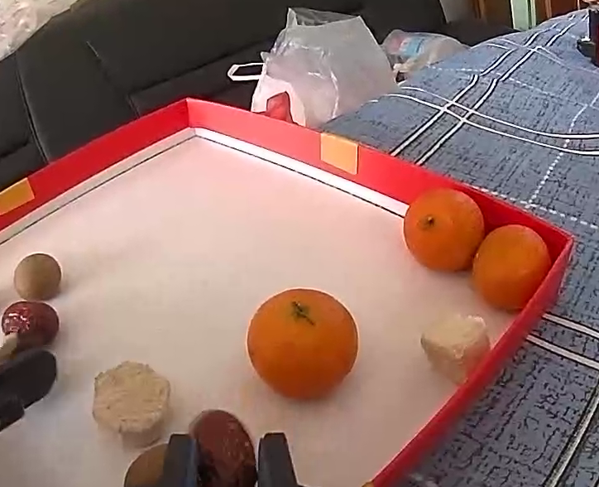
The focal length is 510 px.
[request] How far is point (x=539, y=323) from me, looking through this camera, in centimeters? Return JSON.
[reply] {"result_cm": 18.1}
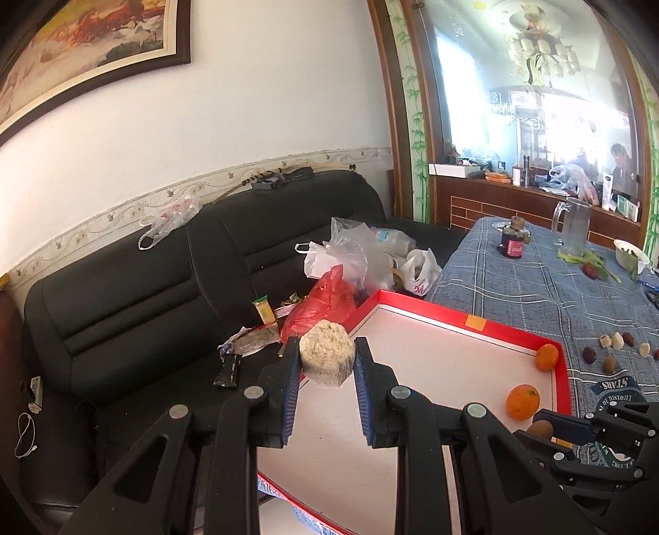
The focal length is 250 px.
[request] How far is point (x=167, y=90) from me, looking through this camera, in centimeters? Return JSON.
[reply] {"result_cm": 71.8}
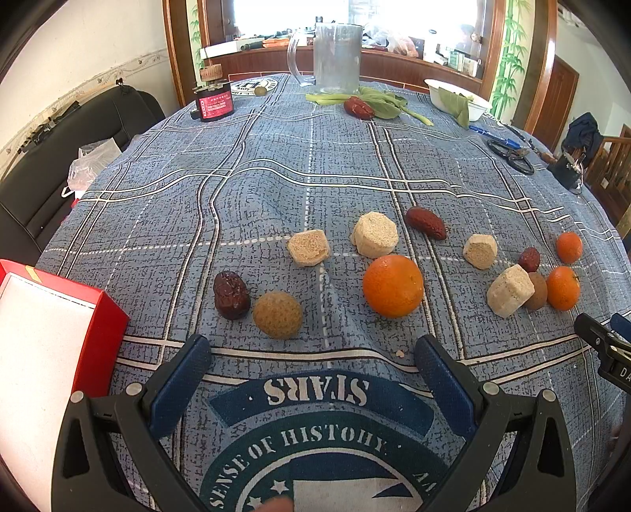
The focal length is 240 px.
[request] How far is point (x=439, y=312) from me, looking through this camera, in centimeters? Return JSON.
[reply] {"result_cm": 12.2}
